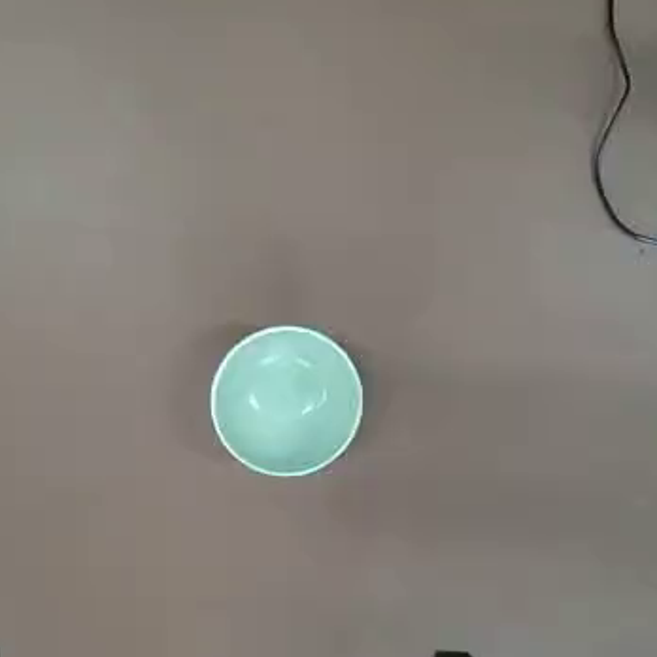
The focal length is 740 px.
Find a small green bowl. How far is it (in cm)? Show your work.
Pixel: (287, 386)
Opposite edges: (210, 402), (361, 402)
Apparent span = 361 - 210 = 151 px
Physical span ≈ 12.3 cm
Distance = focal length × physical span / apparent span = 740 × 12.3 / 151 = 60.3 cm
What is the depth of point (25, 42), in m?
0.57
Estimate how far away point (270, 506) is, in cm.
65.1
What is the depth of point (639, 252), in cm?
61.3
